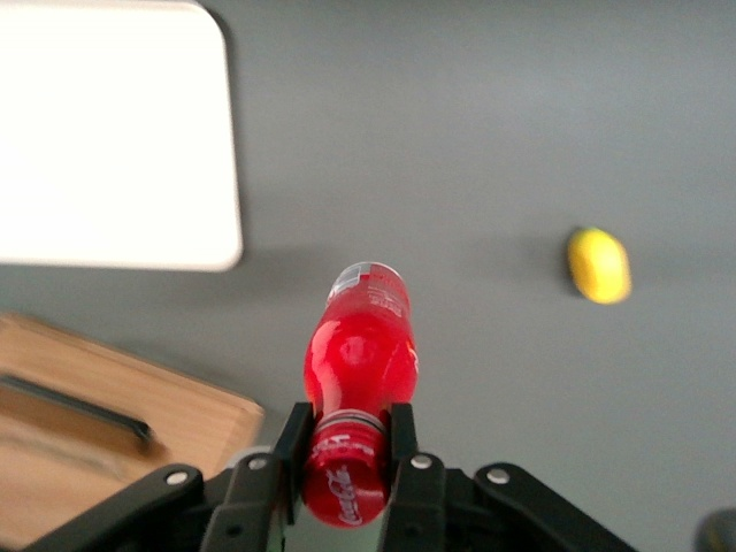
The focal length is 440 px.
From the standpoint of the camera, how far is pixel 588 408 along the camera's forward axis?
598 millimetres

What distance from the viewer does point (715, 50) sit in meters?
0.426

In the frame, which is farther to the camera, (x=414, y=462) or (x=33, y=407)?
(x=33, y=407)

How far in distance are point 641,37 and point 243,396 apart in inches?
23.71

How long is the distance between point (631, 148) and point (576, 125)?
0.219ft

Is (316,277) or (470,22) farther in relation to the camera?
(316,277)

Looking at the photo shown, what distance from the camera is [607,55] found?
0.427 m

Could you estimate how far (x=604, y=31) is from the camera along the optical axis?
41.9cm

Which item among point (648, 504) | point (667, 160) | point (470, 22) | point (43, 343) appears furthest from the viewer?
point (648, 504)

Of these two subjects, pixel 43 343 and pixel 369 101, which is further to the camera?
pixel 43 343

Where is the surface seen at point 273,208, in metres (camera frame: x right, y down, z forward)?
(-0.110, -0.074, 0.486)

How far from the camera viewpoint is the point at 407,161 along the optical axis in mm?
467

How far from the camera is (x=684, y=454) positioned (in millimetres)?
632

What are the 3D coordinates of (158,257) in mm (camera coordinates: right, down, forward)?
(-246, -22, 505)

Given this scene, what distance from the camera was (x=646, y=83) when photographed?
0.437 metres

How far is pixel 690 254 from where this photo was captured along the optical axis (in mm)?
510

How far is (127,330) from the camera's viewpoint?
545 millimetres

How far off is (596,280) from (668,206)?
12.2cm

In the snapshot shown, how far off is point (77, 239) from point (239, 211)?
0.625 feet

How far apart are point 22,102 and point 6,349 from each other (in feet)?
0.879

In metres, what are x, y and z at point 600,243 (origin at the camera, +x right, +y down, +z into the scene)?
(0.240, -0.035, 0.465)

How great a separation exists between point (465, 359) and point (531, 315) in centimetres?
9.9

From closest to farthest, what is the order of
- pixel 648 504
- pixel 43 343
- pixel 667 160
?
pixel 667 160
pixel 43 343
pixel 648 504
